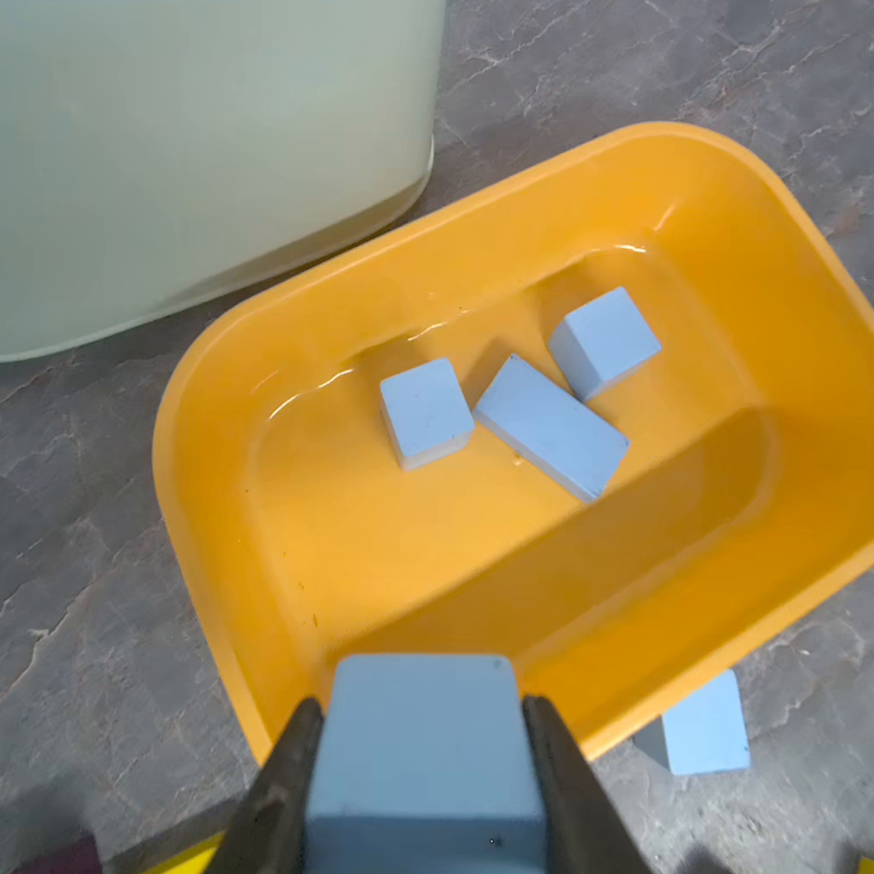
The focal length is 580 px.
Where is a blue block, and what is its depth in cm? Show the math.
Position in the image: (424, 756)
Edge pixels: (312, 775), (534, 775)
Size in pixels = 534 - 312 = 222 px
Physical size ≈ 3.0 cm
Distance from the camera = focal length · physical size / size in pixels = 580 · 3.0 / 222 = 7.8 cm
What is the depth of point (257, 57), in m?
0.154
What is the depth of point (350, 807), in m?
0.073
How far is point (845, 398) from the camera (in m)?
0.220
